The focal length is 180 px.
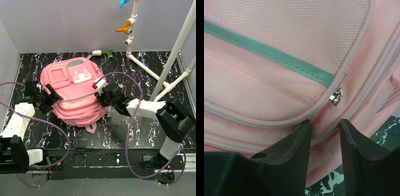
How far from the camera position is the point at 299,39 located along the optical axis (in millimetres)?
125

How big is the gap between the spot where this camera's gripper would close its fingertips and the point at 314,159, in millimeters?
37

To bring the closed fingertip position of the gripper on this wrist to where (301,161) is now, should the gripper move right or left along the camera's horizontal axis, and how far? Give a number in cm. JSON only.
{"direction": "left", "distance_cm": 2.0}

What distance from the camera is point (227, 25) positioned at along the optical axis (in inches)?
4.95

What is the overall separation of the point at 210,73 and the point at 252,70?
1.02 inches

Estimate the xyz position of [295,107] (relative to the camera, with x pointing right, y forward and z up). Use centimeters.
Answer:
(-0.4, 12.8, -0.7)

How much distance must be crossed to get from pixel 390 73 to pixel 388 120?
0.265 ft

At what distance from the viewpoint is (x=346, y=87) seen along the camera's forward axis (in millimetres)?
141

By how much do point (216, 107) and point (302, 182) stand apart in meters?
0.074

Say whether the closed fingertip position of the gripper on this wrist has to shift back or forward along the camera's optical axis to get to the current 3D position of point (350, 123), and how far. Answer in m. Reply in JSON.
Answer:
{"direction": "back", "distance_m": 0.023}

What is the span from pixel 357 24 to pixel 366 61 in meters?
0.030

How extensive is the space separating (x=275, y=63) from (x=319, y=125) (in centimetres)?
5.7

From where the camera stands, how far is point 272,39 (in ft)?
0.410

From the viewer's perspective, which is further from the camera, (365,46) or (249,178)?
(365,46)

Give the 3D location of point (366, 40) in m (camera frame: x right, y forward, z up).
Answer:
(0.052, 0.139, 0.047)

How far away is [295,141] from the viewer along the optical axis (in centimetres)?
9.6

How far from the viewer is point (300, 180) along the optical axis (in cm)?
8.8

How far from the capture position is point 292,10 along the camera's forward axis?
0.127 m

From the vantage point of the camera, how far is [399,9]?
0.141 m

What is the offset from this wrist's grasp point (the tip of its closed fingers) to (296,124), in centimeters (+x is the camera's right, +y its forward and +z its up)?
(-2.4, -1.7, 0.2)

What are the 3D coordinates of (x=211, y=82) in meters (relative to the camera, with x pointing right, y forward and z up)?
(-0.058, 0.124, 0.010)

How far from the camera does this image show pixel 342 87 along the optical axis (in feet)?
0.462

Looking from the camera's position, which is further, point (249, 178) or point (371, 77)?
point (371, 77)

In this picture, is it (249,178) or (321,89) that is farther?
(321,89)

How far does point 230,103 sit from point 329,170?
122 mm

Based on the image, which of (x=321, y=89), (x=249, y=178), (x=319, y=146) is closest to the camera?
(x=249, y=178)

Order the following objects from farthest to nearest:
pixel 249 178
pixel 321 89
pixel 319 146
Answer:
pixel 319 146 > pixel 321 89 > pixel 249 178
